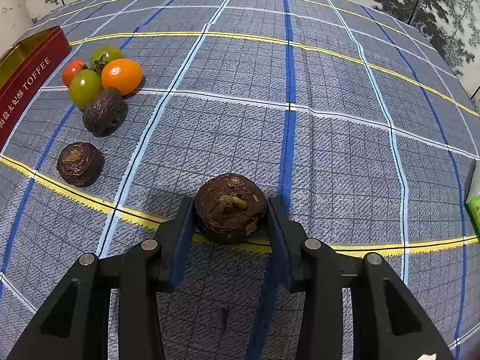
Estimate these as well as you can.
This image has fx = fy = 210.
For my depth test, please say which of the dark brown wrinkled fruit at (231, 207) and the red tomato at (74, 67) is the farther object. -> The red tomato
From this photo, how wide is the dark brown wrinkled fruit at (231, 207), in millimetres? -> 37 millimeters
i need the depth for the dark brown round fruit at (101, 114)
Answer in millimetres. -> 138 millimeters
